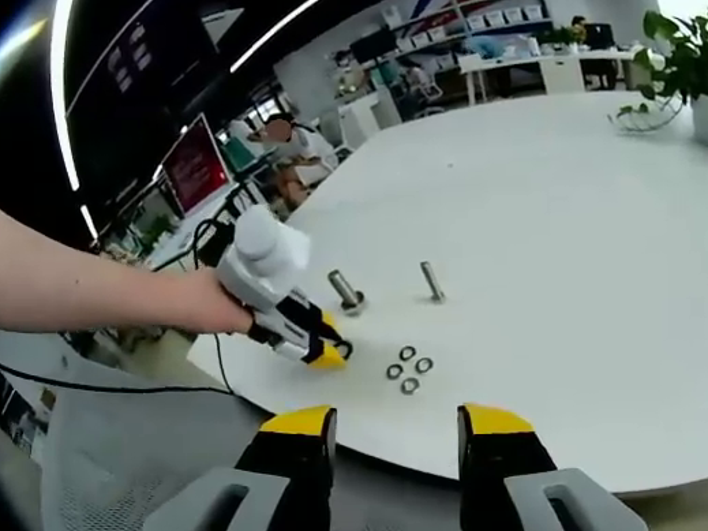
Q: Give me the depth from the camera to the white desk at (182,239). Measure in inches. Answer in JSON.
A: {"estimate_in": 25.8}
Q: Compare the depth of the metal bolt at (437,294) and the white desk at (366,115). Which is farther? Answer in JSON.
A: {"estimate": "white desk"}
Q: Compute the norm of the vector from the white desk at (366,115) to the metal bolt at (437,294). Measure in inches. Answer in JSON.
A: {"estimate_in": 144.0}
